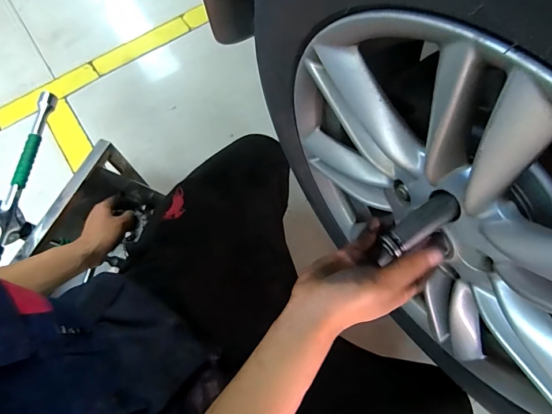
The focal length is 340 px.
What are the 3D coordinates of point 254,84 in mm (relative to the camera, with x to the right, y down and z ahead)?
(-56, -328, 948)

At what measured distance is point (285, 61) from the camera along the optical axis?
1.348 ft

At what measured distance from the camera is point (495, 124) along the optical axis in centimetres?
21.0

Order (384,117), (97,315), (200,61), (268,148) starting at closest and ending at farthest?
1. (384,117)
2. (97,315)
3. (268,148)
4. (200,61)

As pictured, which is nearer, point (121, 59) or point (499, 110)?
point (499, 110)

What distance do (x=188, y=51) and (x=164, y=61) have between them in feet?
0.257

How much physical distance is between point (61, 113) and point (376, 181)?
36.30 inches

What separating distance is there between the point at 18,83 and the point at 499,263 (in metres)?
1.264

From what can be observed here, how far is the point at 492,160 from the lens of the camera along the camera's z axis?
9.11 inches

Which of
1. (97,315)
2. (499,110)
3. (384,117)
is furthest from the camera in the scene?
(97,315)

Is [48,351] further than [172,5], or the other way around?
[172,5]

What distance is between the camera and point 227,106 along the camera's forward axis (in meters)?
0.951

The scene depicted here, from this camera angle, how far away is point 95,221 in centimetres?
55.5

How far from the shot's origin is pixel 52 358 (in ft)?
0.841

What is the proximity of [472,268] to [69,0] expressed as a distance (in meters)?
1.361

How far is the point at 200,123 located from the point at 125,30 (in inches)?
17.46

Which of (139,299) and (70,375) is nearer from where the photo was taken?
(70,375)

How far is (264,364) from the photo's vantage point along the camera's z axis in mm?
289

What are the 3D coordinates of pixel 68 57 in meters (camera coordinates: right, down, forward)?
(-0.621, -0.443, 1.057)

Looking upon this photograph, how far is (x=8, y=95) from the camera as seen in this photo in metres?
1.016

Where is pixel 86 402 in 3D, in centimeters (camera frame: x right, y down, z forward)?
(-14.4, 14.8, 25.4)

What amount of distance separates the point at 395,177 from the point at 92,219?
1.528 feet

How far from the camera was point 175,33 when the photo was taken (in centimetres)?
108.2
